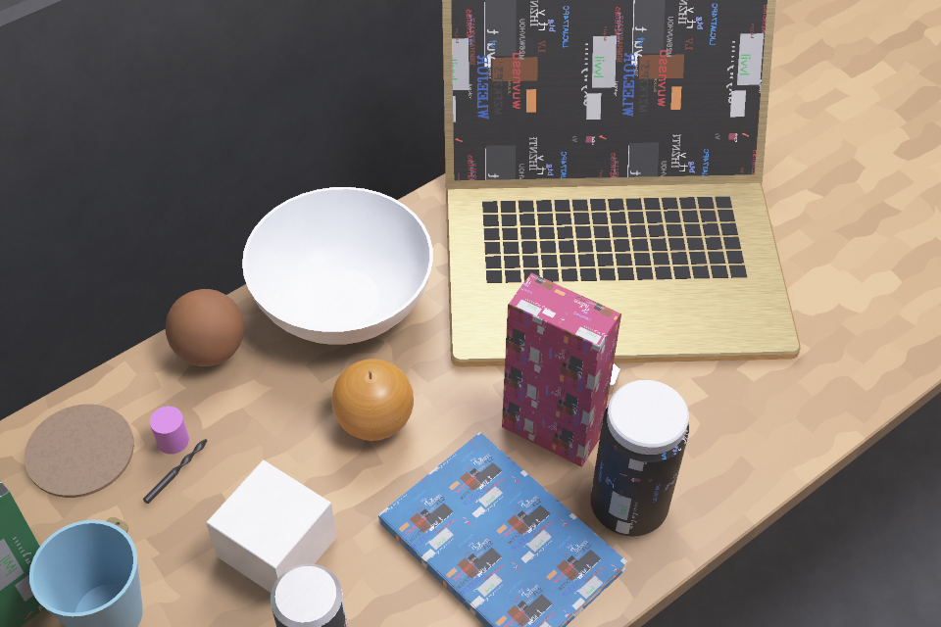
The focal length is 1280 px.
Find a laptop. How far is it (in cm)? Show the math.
Pixel: (614, 172)
Edges: (446, 183), (762, 176)
Apparent size = sqrt((762 - 446)^2 + (183 - 176)^2) = 316 px
Actual size: about 33.7 cm
Depth = focal length * actual size / apparent size = 1280 * 33.7 / 316 = 136.5 cm
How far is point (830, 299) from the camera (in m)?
1.29
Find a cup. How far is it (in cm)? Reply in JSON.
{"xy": [88, 576], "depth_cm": 107.2}
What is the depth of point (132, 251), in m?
1.48
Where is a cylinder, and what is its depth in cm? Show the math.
Pixel: (170, 430)
Edges: (162, 408), (177, 452)
Apparent size = sqrt((177 - 162)^2 + (452 - 408)^2) = 46 px
Actual size: about 4.4 cm
Depth = focal length * actual size / apparent size = 1280 * 4.4 / 46 = 122.4 cm
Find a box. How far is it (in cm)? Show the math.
Pixel: (558, 367)
Edges: (504, 361), (610, 378)
Apparent size = sqrt((610 - 504)^2 + (378 - 361)^2) = 107 px
Actual size: about 9.2 cm
Depth = focal length * actual size / apparent size = 1280 * 9.2 / 107 = 110.1 cm
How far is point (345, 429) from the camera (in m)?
1.16
